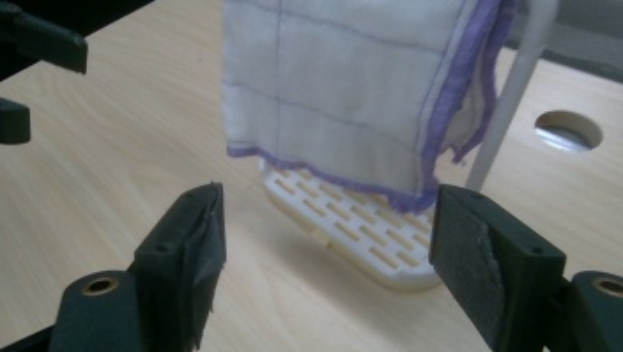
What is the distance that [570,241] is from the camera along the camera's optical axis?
0.876 ft

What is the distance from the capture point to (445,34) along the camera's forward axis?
5.26 inches

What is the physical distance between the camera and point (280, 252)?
0.922 feet

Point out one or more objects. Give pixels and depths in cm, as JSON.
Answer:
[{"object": "cloth", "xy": [351, 76], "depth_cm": 16.5}]

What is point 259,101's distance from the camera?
208mm

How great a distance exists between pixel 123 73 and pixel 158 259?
453 mm

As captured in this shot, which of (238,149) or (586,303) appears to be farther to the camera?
(238,149)

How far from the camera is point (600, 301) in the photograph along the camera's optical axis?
0.204ft

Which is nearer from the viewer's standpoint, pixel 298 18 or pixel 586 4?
pixel 298 18

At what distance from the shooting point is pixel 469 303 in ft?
0.284

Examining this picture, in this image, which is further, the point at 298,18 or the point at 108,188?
the point at 108,188

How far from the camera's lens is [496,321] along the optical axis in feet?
0.252

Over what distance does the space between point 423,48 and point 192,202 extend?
0.329ft

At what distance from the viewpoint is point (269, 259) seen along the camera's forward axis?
0.913ft

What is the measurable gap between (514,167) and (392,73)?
20.8 cm

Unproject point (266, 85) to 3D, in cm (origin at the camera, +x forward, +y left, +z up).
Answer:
(19.8, 2.3, 4.7)

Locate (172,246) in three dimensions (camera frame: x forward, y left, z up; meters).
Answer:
(0.068, 0.025, -0.013)

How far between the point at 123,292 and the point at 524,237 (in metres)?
0.074
